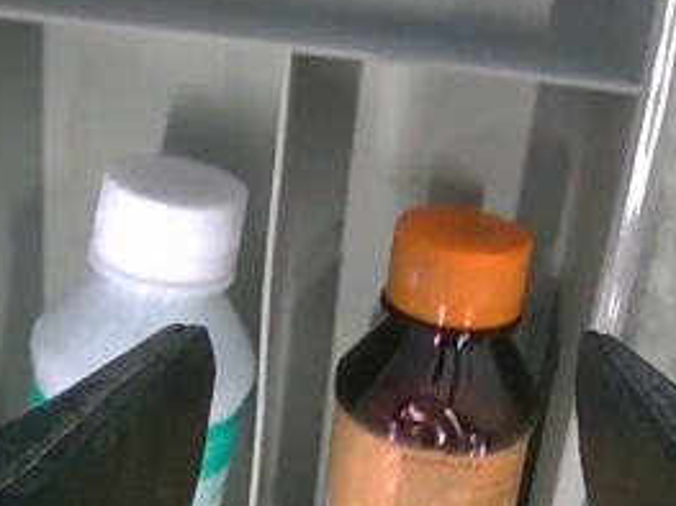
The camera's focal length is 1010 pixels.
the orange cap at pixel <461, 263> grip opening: 3 centimetres
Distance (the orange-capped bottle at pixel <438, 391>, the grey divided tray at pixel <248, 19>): 8 centimetres
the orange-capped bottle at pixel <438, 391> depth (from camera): 20 centimetres
